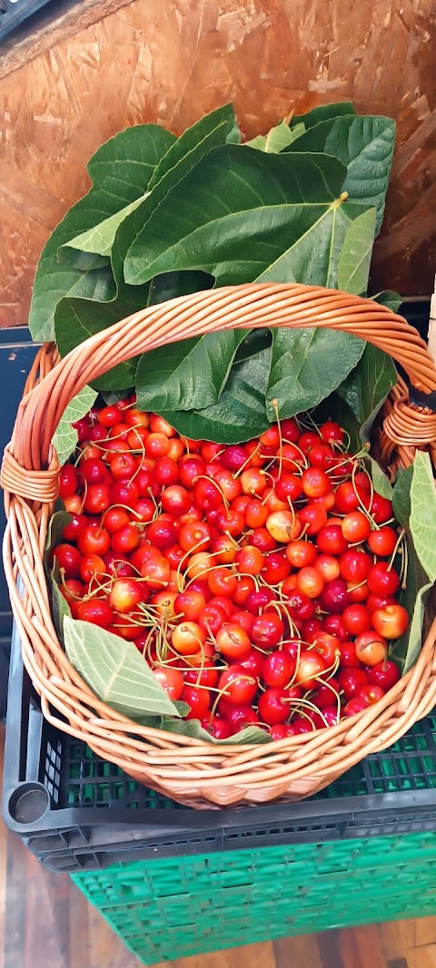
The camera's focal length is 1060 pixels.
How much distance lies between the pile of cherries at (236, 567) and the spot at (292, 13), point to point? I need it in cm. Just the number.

40.5

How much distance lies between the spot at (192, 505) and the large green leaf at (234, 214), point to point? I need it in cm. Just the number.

21.9

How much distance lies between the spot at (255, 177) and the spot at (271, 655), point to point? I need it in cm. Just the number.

32.3

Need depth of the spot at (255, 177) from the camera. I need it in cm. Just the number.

72.3

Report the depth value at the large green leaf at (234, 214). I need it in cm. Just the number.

73.1

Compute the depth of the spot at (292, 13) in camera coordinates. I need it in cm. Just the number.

77.3

